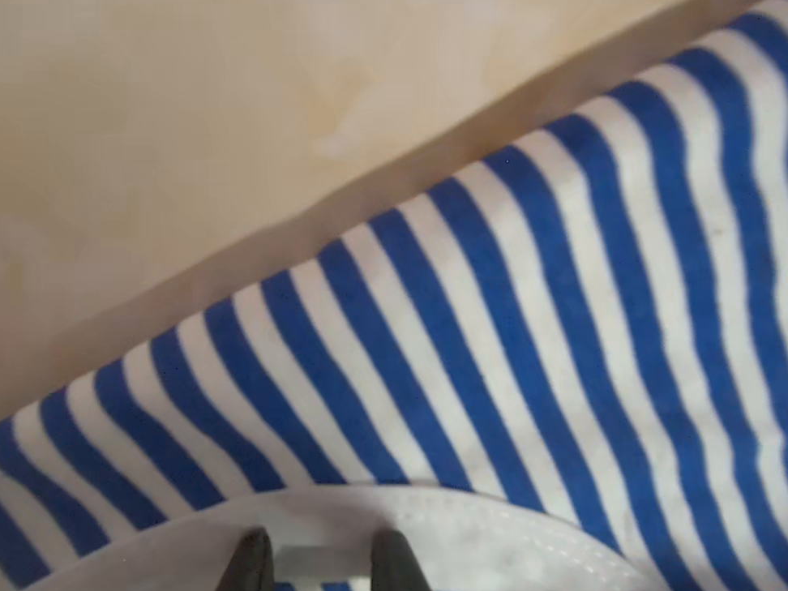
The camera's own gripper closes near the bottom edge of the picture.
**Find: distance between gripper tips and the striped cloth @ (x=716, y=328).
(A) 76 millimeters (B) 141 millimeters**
A

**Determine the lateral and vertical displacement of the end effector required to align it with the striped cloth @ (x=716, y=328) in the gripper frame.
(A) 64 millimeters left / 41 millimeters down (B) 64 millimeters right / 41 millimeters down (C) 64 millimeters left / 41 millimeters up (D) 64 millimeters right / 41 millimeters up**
D

